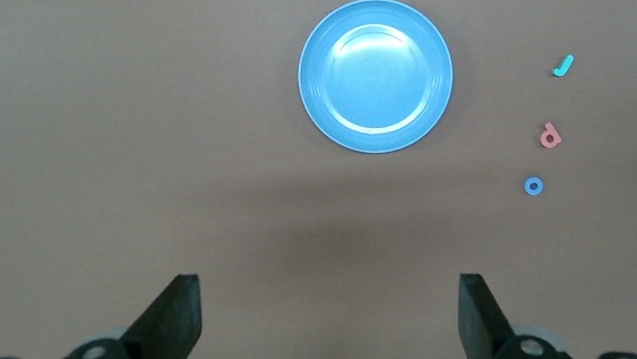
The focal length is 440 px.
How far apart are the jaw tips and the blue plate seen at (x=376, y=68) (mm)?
Roughly 438 millimeters
